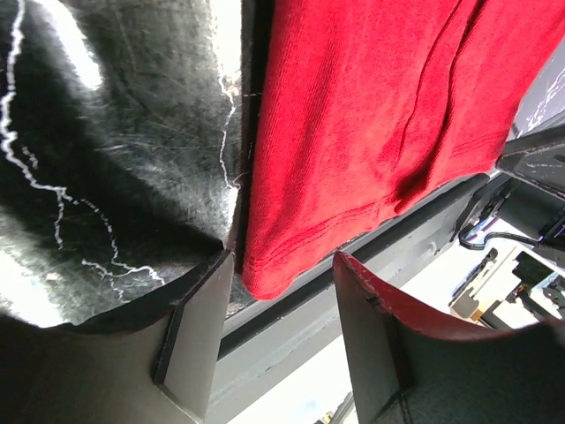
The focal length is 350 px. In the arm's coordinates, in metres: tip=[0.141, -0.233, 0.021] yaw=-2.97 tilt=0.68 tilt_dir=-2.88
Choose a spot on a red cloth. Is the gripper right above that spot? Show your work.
Red cloth: at (391, 97)
Where the gripper would land: (272, 252)
Gap right in the image ≈ 0.067 m
Gap up in the image ≈ 0.051 m
Image right, in the arm's axes = (cos(yaw), sin(yaw)) = (cos(-2.97), sin(-2.97)) = (-0.985, -0.171)
Image up, in the arm's axes = (-sin(yaw), cos(yaw)) = (0.171, -0.985)
Move = gap right × image right + gap up × image up = 0.067 × (-0.985, -0.171) + 0.051 × (0.171, -0.985) = (-0.057, -0.062) m
New position = tip + move = (0.141, -0.233) + (-0.057, -0.062) = (0.084, -0.295) m
Length of the move = √((-0.057)² + (-0.062)²) = 0.084 m
Lined up (within 0.02 m)? 0.084 ≥ 0.02, so no
